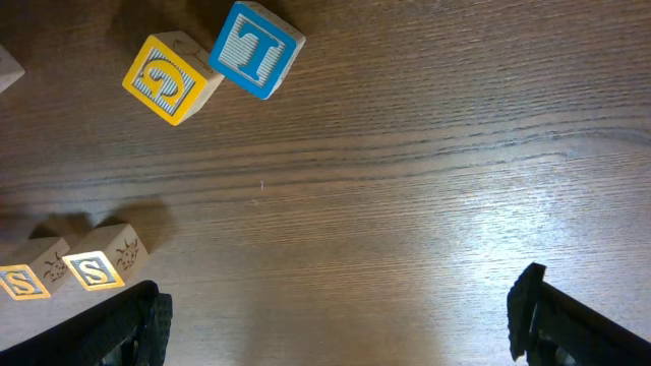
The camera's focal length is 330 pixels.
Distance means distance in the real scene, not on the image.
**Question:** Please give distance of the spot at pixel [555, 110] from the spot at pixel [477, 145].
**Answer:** 43 mm.

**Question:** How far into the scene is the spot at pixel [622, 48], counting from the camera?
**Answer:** 161 mm.

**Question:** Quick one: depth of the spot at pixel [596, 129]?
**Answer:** 180 mm.

